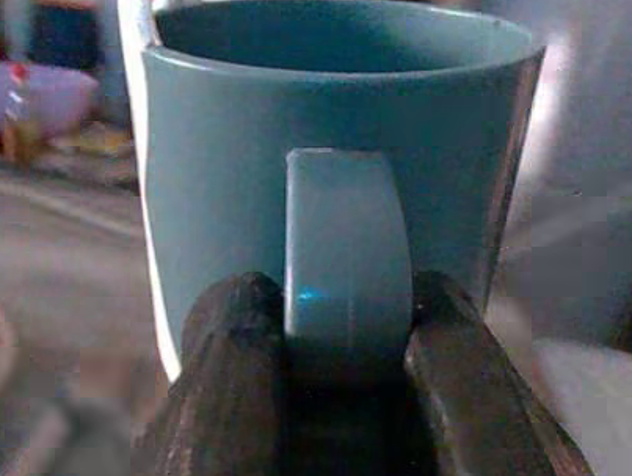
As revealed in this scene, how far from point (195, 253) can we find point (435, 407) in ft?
0.193

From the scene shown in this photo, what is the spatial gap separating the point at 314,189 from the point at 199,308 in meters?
0.022

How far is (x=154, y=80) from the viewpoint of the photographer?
10.7 cm

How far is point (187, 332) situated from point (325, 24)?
118 mm

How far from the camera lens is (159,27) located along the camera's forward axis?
0.475ft

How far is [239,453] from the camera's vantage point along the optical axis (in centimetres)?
5.8

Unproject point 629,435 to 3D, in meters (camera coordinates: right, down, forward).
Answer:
(0.157, 0.099, 0.322)

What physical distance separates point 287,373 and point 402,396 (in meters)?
0.014

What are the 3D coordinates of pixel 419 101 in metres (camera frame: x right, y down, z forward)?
(0.015, -0.020, 0.094)

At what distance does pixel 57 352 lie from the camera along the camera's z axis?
31.9cm

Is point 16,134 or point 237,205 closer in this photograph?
point 237,205

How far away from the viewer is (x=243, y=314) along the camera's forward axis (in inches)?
2.99

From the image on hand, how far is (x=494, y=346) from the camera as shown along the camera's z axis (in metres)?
0.072

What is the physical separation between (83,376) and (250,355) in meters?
0.265

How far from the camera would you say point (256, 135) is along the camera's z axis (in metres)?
0.095

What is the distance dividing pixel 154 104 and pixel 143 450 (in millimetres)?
67

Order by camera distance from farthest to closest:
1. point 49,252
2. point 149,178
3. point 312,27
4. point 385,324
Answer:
1. point 49,252
2. point 312,27
3. point 149,178
4. point 385,324

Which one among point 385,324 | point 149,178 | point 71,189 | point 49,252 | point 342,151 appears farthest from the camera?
point 71,189

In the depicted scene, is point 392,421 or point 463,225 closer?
point 392,421

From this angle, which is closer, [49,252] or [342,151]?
[342,151]

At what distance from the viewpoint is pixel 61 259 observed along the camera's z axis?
43.0cm

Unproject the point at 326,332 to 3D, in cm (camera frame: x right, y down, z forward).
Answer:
(0.1, 1.1, 7.3)

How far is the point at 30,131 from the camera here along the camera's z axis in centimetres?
58.8
